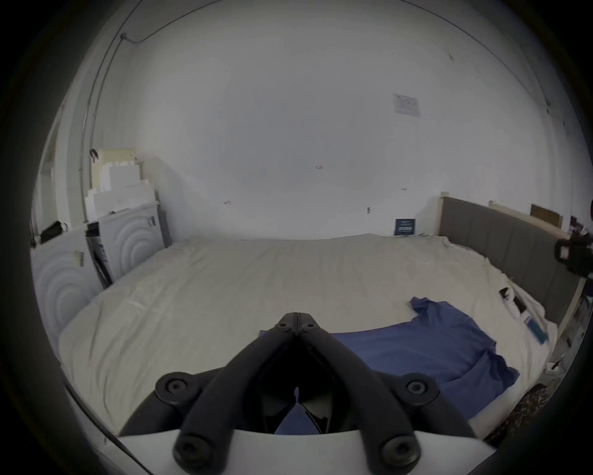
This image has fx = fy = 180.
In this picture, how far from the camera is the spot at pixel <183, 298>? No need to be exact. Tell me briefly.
Approximately 53 cm.
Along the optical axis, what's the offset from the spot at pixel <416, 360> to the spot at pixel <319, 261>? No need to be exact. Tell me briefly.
52 cm farther.
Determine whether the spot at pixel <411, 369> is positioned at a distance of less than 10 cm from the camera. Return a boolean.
False
